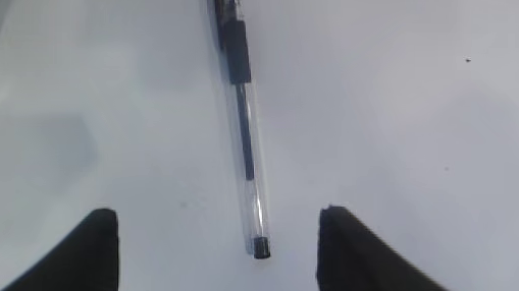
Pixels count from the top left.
Fingertips: closer than 7.4 cm to the pen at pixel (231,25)? Yes or no? No.
